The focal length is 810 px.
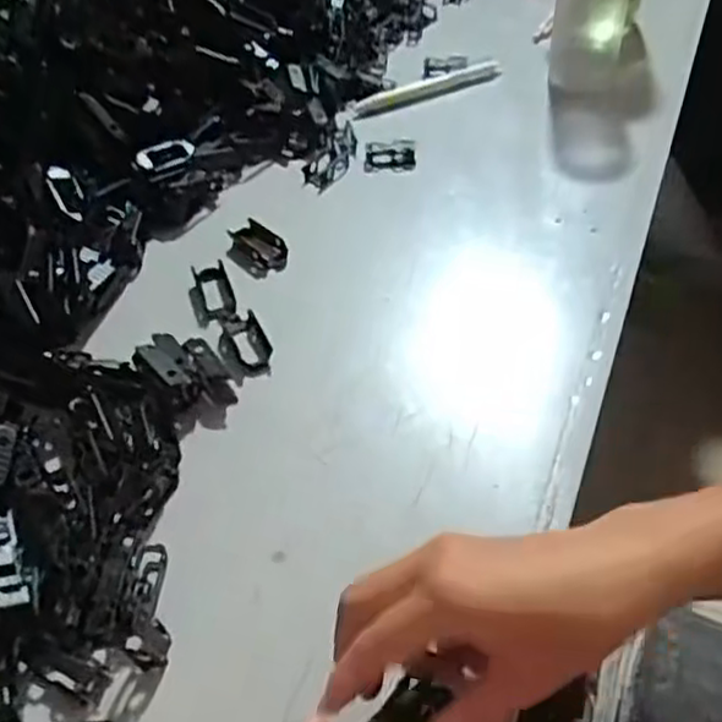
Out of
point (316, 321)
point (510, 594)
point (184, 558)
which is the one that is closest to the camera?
point (510, 594)

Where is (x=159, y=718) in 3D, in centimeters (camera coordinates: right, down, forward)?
(-9.1, 16.2, 35.7)

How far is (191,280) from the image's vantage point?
565 mm

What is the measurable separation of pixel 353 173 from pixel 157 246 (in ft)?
0.556

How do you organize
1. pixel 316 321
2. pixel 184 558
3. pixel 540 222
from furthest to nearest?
pixel 540 222 → pixel 316 321 → pixel 184 558

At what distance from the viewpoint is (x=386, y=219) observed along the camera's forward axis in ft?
2.028

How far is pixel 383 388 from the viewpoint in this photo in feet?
1.634

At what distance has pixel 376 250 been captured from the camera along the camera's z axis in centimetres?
59.5

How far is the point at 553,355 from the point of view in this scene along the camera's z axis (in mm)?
508

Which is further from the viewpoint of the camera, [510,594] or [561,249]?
[561,249]

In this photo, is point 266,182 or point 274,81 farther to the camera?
point 274,81

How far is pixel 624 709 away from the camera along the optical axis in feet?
1.473

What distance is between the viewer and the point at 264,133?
0.678 metres

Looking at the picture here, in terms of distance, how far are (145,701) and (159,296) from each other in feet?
0.953

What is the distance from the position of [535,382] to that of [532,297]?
0.258 ft

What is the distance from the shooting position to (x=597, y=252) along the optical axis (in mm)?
566

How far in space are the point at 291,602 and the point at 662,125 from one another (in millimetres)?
513

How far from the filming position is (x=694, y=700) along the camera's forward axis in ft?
1.455

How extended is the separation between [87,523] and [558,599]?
252 millimetres

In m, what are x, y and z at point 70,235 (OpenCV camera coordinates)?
(-0.203, -0.087, 0.577)

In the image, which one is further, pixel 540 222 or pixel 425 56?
pixel 425 56

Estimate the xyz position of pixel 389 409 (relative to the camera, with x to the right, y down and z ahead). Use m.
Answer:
(0.017, 0.029, 0.484)

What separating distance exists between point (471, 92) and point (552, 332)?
0.987 feet
